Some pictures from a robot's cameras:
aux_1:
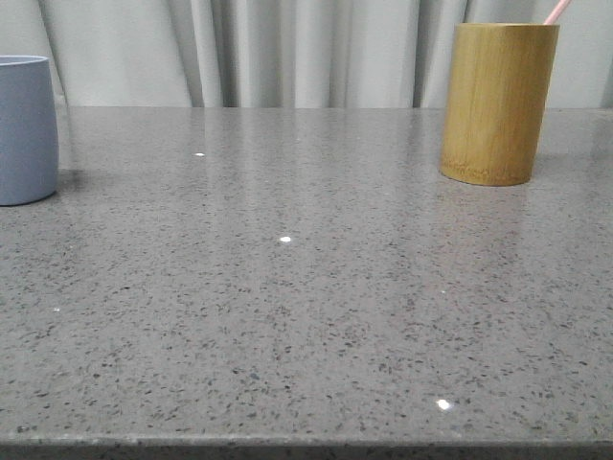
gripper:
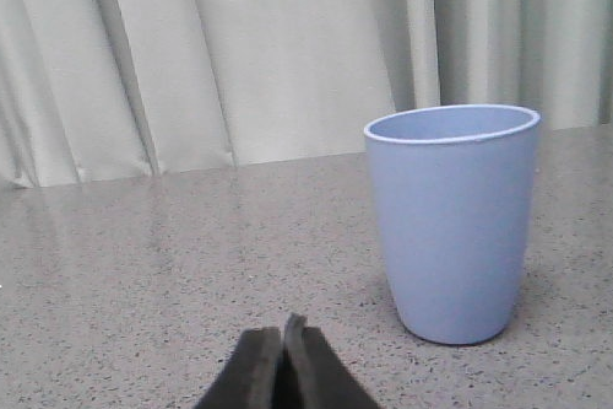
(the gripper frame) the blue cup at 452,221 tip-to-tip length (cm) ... 12.2
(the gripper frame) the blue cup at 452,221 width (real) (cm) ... 6.8
